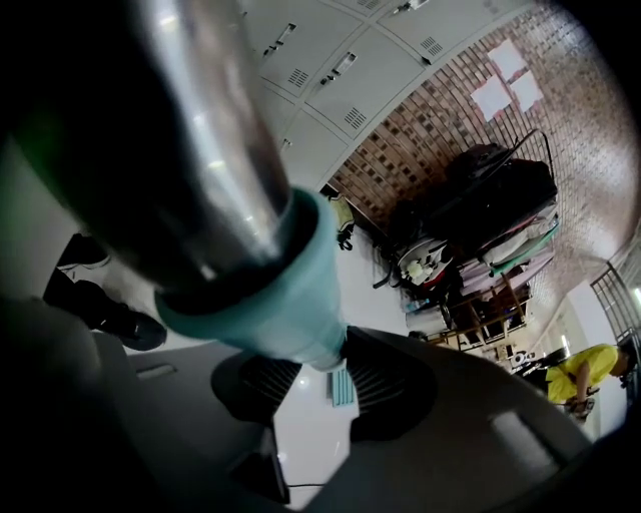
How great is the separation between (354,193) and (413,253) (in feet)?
1.902

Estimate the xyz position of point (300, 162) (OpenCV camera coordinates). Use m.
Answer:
(-0.092, -0.407, 0.604)

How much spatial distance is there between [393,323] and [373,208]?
2.682 ft

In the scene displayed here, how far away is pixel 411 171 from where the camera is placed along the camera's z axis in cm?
82.0

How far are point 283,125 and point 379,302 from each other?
106.0 cm

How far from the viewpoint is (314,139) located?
524 millimetres

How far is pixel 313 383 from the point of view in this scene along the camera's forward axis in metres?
0.455

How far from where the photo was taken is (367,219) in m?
1.136

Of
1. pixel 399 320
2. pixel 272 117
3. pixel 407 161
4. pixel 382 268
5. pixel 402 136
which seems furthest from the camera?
pixel 382 268

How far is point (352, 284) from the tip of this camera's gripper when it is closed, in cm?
76.7

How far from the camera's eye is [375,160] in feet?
2.755

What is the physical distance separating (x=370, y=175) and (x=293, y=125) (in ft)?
1.978

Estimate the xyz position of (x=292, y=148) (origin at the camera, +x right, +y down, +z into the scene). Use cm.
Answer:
(-12.4, -45.7, 56.6)

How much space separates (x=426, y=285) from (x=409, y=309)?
8.27 inches

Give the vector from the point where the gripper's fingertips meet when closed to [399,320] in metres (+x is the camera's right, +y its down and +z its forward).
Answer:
(0.543, 0.398, 0.829)

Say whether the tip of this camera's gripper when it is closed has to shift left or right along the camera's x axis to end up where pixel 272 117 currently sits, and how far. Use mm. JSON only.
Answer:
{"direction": "left", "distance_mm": 196}

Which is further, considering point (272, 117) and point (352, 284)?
point (352, 284)

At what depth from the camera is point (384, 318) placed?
860 mm

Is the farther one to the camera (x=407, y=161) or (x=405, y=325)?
(x=405, y=325)

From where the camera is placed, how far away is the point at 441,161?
27.99 inches

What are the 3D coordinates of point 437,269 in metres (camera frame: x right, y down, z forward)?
(0.744, 0.090, 0.837)

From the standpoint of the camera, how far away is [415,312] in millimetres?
951

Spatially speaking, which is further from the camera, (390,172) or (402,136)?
(390,172)

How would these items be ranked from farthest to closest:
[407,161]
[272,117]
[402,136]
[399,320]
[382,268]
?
1. [382,268]
2. [399,320]
3. [407,161]
4. [402,136]
5. [272,117]

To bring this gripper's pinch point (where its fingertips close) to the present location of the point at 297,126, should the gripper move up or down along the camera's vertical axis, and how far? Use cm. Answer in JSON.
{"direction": "up", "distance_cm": 57.0}

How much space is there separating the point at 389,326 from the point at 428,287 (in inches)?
16.11

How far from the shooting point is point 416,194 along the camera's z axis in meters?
0.907
